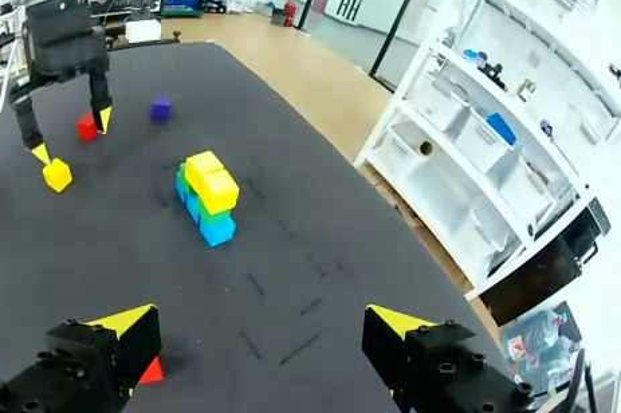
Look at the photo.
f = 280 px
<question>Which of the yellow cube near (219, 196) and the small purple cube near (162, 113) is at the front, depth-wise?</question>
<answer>the yellow cube</answer>
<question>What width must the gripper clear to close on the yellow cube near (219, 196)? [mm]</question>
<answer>about 39 millimetres</answer>
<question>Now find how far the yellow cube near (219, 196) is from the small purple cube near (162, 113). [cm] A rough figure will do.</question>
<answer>about 27 centimetres</answer>
